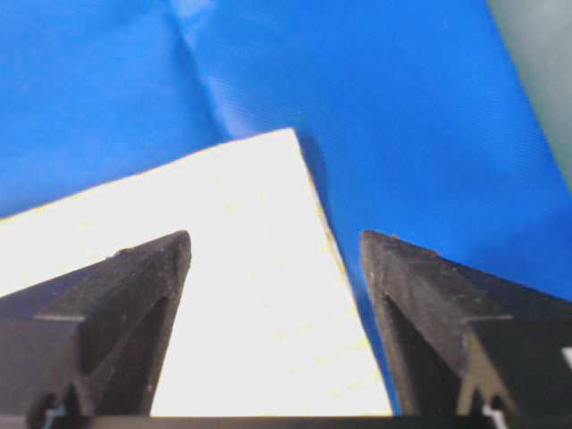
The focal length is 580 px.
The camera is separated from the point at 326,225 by 243 mm.
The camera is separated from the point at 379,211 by 248 mm.
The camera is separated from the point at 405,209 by 249 mm.
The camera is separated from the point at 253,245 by 240 mm.
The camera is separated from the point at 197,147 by 247 mm.
